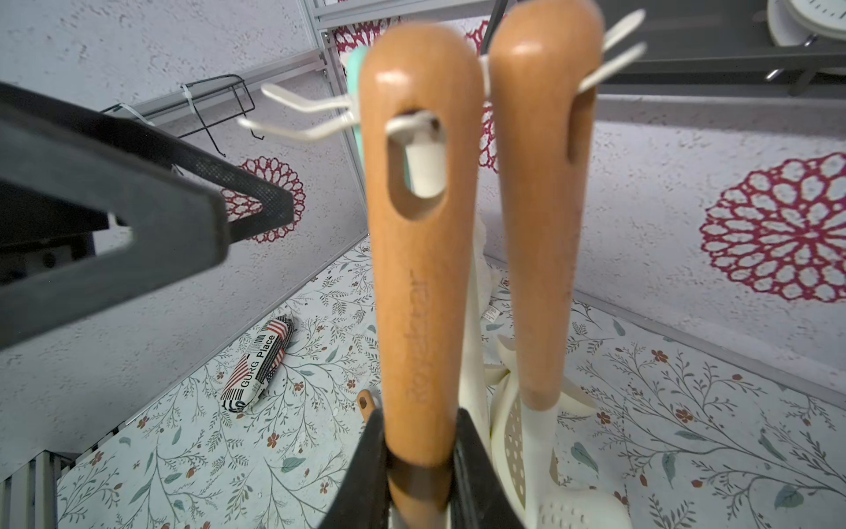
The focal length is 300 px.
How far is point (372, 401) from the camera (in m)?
0.420
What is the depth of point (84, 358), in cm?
48.9
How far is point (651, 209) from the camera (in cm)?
40.0
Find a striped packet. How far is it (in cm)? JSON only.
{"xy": [260, 362], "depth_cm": 48.5}
